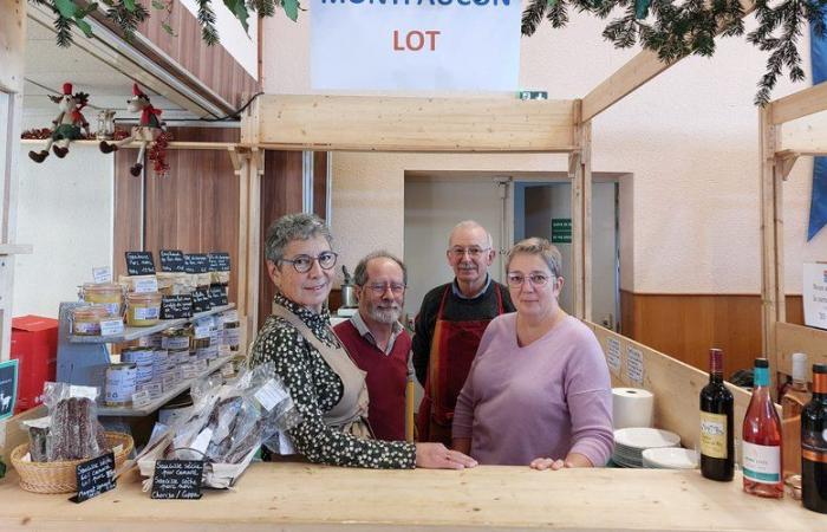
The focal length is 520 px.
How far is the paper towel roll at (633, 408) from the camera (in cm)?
213.5
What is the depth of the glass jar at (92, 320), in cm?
183.7
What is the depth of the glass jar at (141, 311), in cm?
211.1
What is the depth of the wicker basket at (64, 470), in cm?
102.6
